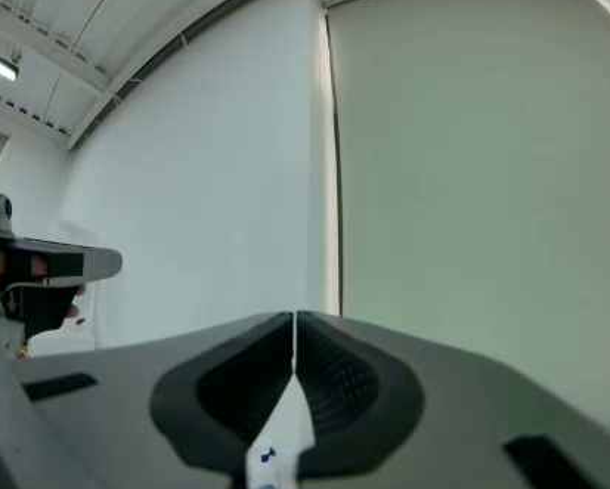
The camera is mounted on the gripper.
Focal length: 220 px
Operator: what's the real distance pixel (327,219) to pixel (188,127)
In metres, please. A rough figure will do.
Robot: 0.67 m
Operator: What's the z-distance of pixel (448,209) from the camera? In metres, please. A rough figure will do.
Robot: 0.48 m
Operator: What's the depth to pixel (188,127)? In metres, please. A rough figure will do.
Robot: 0.73 m
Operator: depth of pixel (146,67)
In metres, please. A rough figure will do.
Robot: 1.19 m
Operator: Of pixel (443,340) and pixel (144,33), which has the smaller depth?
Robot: pixel (443,340)
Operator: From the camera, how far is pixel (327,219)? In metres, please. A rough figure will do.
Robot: 0.54 m
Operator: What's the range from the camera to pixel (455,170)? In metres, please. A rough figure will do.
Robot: 0.48 m
